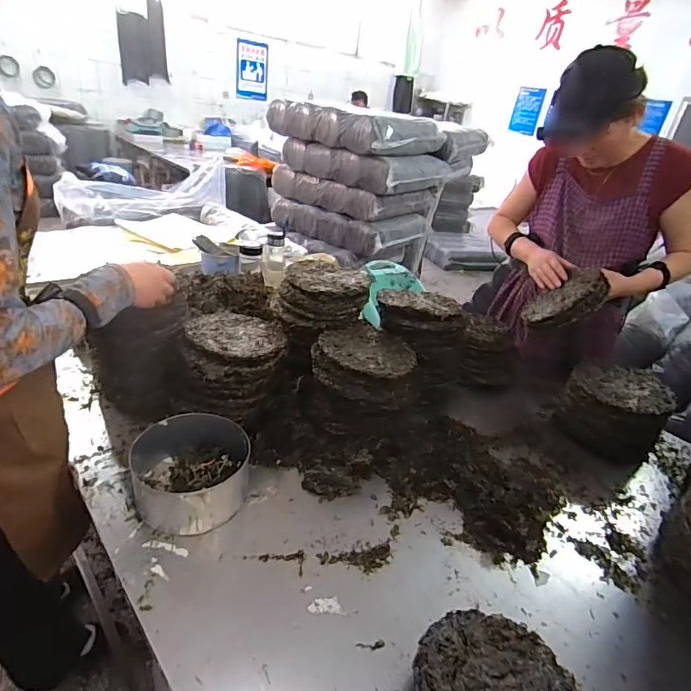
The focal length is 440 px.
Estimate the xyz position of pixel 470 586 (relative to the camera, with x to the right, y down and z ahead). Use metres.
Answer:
(0.198, 0.380, 0.694)

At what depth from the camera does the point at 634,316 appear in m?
2.348

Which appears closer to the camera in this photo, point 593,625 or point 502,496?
point 593,625

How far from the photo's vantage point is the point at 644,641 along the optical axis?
2.159 feet

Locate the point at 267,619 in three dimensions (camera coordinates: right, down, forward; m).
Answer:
(-0.107, 0.376, 0.602)

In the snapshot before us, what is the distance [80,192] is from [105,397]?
1419 millimetres

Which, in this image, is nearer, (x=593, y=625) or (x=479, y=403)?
(x=593, y=625)

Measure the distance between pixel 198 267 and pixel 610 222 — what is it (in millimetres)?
1280

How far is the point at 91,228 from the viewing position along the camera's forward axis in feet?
6.637

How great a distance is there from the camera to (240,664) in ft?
1.803

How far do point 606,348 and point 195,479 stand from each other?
122.3 centimetres

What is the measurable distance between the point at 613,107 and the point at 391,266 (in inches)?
31.27

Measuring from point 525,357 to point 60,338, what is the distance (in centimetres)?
126.9

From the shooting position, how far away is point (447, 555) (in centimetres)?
73.4

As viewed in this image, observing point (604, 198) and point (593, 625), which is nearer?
point (593, 625)

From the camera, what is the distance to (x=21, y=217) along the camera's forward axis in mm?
604

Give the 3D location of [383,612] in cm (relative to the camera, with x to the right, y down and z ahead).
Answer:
(5.4, 38.4, 63.2)

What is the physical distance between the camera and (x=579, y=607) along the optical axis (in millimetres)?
694

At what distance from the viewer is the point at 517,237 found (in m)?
1.417

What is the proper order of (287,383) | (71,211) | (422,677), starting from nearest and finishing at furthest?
(422,677) < (287,383) < (71,211)

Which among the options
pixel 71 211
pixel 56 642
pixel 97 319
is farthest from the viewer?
pixel 71 211

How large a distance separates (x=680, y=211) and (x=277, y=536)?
1.489m

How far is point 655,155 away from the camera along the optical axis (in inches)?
46.13
